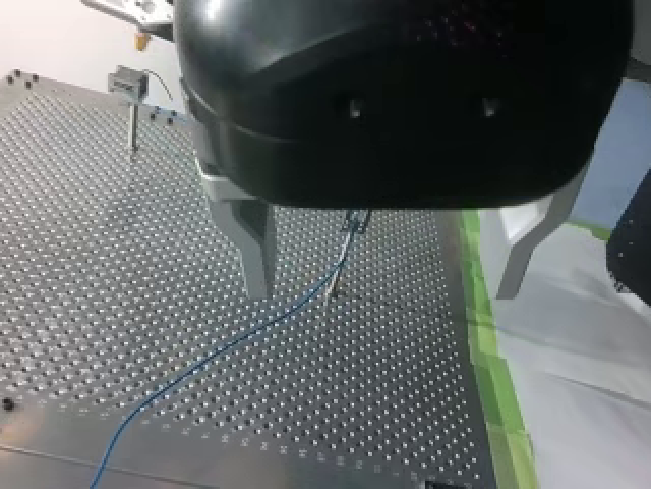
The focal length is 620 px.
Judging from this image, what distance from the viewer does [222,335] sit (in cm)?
72.9

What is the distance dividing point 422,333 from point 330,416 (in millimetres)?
206

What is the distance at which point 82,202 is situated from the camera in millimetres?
861

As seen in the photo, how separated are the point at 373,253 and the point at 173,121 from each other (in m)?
0.445

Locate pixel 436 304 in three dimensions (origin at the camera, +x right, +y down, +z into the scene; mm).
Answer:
(158, 86, 877)

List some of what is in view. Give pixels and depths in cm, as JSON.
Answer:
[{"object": "slim post", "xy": [338, 267], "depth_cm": 82.3}]

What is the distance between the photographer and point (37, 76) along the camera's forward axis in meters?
1.106

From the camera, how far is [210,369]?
0.683m

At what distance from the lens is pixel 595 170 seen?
4.376 ft

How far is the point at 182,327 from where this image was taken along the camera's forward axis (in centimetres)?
72.2

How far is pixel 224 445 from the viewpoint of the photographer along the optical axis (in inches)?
24.10

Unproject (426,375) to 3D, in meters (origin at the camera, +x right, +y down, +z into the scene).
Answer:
(0.125, 0.163, 0.760)

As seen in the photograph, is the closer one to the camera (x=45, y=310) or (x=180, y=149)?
(x=45, y=310)

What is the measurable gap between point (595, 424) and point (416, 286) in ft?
0.968

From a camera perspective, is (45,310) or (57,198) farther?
(57,198)

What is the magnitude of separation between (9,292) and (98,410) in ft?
0.635

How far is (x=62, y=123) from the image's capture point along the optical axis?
100.6 cm

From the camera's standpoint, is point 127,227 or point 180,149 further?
point 180,149
